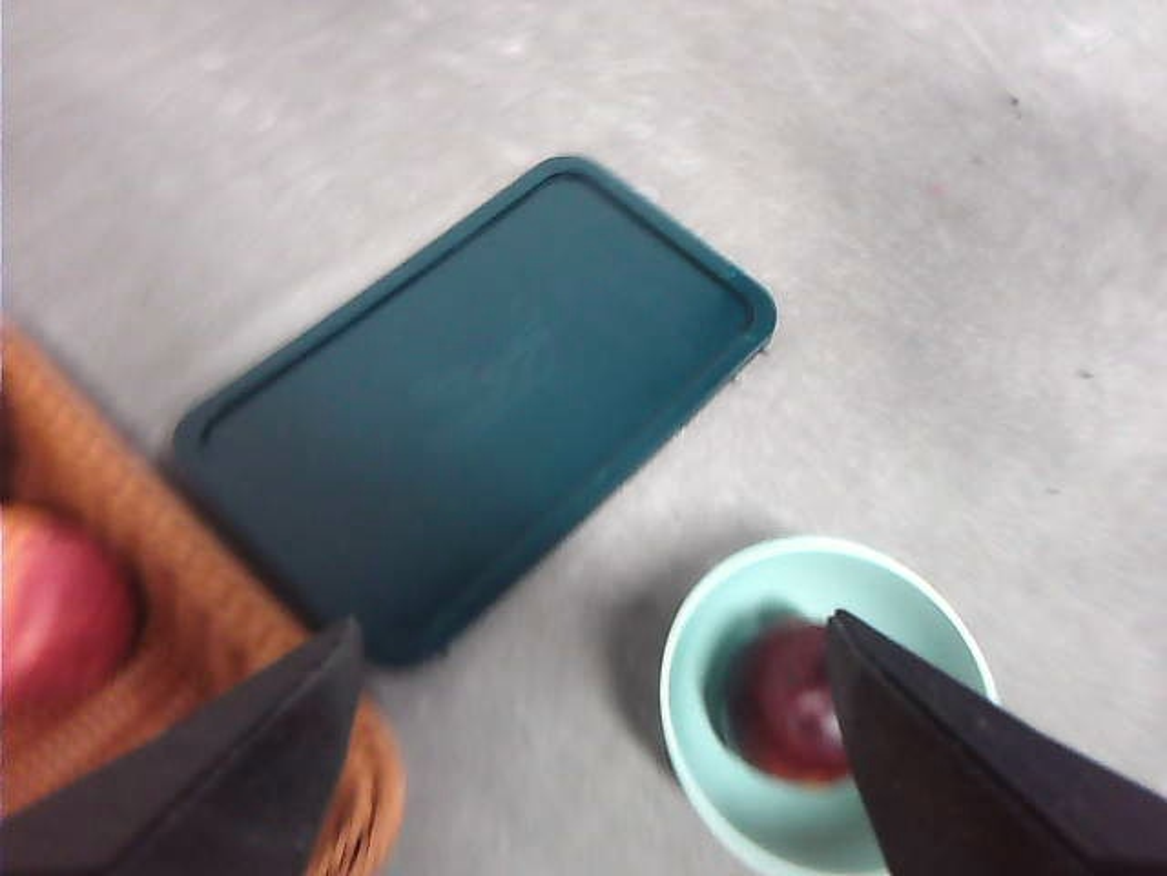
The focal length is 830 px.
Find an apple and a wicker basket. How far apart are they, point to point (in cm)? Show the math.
Apple: at (70, 606), depth ≈ 27.6 cm
Wicker basket: at (216, 628), depth ≈ 28.9 cm
Difference across the image ≈ 4.4 cm
Depth difference = 28.9 - 27.6 = 1.3 cm
Straight-line distance = √(difference across the image² + depth difference²) = √(4.4² + 1.3²) = 4.6 cm
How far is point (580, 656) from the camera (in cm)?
34.8
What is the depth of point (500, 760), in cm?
32.8
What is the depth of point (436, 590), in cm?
35.3
